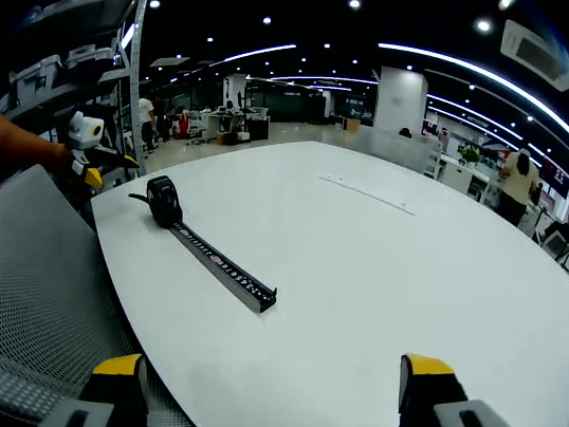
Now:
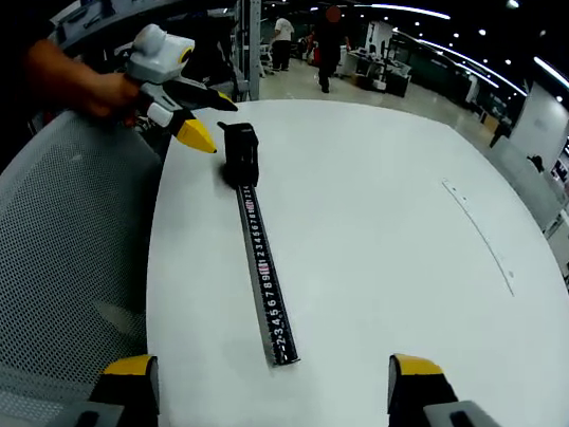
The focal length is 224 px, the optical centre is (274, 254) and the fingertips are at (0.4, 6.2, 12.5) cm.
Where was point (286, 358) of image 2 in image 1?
[266, 299]
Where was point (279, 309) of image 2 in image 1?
[241, 274]
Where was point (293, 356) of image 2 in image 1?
[270, 295]
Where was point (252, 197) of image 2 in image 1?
[183, 227]
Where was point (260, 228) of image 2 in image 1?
[200, 240]
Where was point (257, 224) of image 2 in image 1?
[196, 239]
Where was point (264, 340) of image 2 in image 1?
[244, 300]
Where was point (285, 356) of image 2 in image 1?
[265, 298]
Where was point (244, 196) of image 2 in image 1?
[177, 228]
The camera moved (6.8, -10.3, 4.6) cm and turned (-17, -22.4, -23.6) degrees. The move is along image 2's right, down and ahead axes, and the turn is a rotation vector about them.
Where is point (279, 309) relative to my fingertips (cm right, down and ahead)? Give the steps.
In image 1: (241, 274)
Lens distortion: small
Without the rotation = (241, 274) rotated by (17, 22.4, 23.6) degrees = (337, 211)
Disparity in y = 211 - 309 = -98 px
Pixels from centre = 211 - 254 = -43 px
Depth = (focal length × move down - pixels from centre × move ahead) / disparity = (224 × (-10.3) - (-43) × 4.6) / (-98) = (-2307.2 - (-197.8)) / (-98) = -2109.4 / (-98) = 21.5 cm
Right of the camera = (x - centre x) × depth / focal length = (279 - 274) × 21.5 / 224 = 0.5 cm
Down from the camera = (y - centre y) × depth / focal length = (309 - 254) × 21.5 / 224 = 5.3 cm
From the fingertips = (right, down, depth) - fingertips = (0.5, 5.3, 21.5) - (0.4, 6.2, 12.5) = (0.1, -0.9, 9.0) cm
Between the fingers? no
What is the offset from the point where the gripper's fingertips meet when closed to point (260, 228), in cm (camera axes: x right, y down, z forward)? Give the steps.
In image 1: (200, 240)
Lens distortion: small
Without the rotation = (200, 240) rotated by (17, 22.4, 23.6) degrees = (313, 161)
Disparity in y = 161 - 228 = -67 px
Pixels from centre = 161 - 254 = -93 px
Depth = (focal length × move down - pixels from centre × move ahead) / disparity = (224 × (-10.3) - (-93) × 4.6) / (-67) = (-2307.2 - (-427.8)) / (-67) = -1879.4 / (-67) = 28.1 cm
Right of the camera = (x - centre x) × depth / focal length = (260 - 274) × 28.1 / 224 = -1.8 cm
Down from the camera = (y - centre y) × depth / focal length = (228 - 254) × 28.1 / 224 = -3.3 cm
From the fingertips = (right, down, depth) - fingertips = (-1.8, -3.3, 28.1) - (0.4, 6.2, 12.5) = (-2.2, -9.5, 15.6) cm
Between the fingers? no
